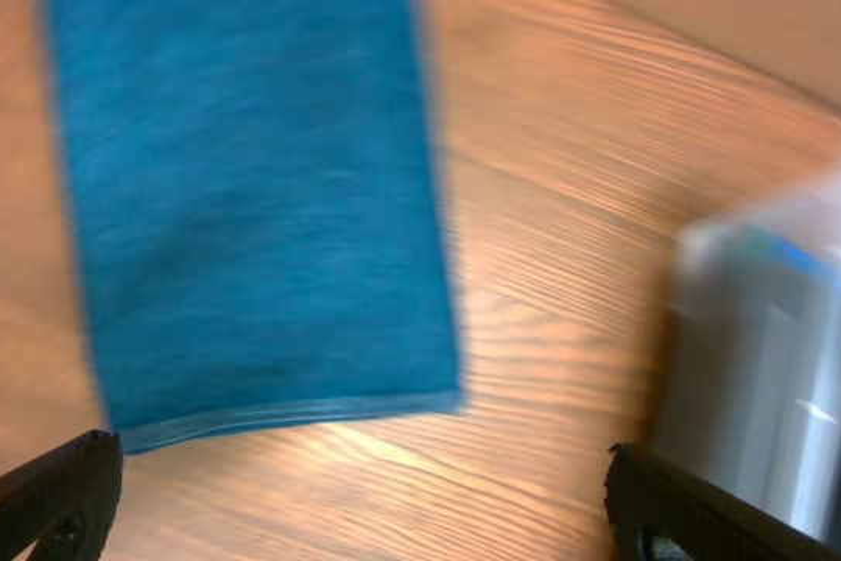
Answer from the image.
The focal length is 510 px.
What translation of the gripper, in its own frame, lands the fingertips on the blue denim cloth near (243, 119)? left by 6.9 centimetres, up by 2.8 centimetres, forward by 23.5 centimetres
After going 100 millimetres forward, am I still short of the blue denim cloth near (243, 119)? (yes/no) yes
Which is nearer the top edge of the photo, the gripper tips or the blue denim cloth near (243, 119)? the blue denim cloth near (243, 119)
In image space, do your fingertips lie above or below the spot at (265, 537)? above
